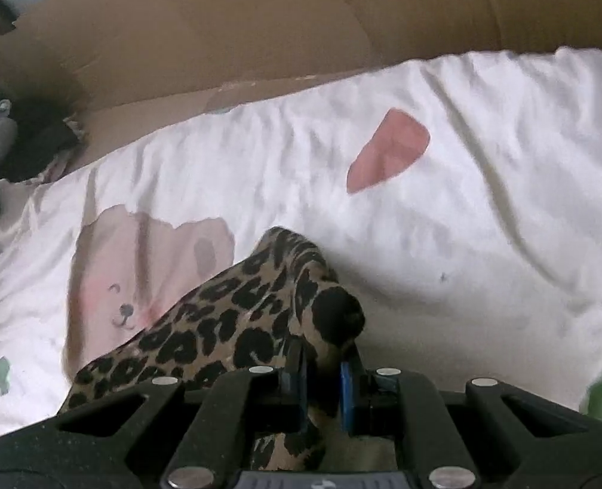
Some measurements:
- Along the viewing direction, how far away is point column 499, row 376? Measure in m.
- About 0.207 meters.
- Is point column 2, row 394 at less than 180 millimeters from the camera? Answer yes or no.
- no
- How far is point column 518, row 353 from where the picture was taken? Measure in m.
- 0.208 meters or so.
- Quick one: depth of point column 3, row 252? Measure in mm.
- Close to 500 millimeters.
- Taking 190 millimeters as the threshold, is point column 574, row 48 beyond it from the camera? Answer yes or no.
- yes
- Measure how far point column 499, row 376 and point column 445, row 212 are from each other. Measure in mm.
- Roughly 110 millimeters.
